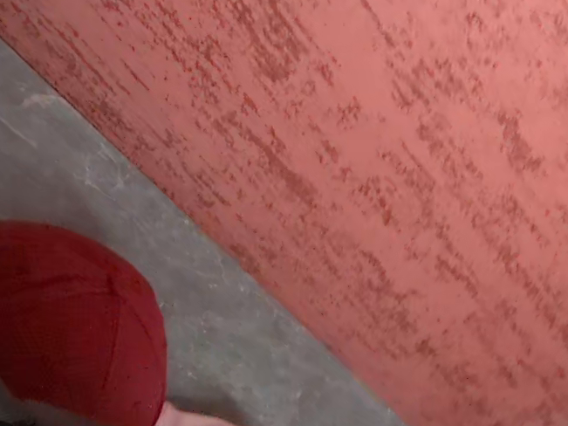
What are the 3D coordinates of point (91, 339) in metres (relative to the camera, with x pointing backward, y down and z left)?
(-0.345, 0.069, 0.113)

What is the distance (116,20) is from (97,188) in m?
0.141

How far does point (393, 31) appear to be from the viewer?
45.9 cm

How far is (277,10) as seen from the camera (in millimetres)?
465

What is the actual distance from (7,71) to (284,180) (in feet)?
0.860

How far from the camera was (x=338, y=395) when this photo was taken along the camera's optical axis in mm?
730

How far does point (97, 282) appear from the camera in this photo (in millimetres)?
370

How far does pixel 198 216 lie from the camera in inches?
24.95

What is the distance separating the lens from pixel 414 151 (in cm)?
52.9

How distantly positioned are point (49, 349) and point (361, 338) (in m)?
0.456

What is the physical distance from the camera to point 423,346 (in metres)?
0.709

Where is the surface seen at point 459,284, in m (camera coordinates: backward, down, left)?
(-0.629, 0.071, -0.187)

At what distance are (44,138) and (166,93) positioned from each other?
0.112 m

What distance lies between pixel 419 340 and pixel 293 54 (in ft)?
1.232

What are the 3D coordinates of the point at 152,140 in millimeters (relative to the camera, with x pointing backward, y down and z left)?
(-578, -67, 130)

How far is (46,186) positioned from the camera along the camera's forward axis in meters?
0.493

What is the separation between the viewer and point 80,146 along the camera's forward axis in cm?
53.8

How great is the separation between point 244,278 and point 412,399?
30.0 centimetres
